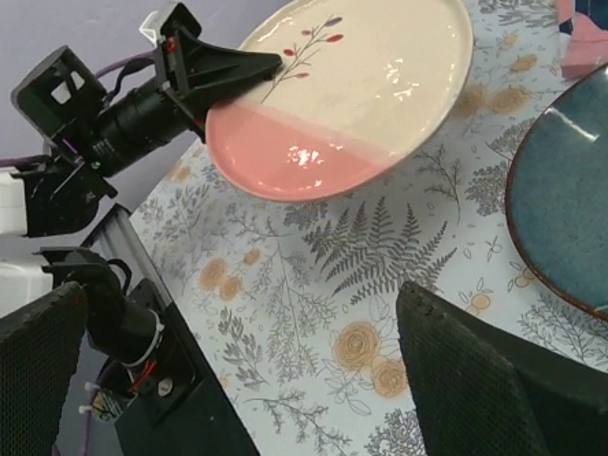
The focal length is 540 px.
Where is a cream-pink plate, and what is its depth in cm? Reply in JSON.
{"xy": [373, 47], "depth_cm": 39.4}
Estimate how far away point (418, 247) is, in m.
0.425
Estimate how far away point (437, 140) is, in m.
0.473
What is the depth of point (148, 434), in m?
0.519
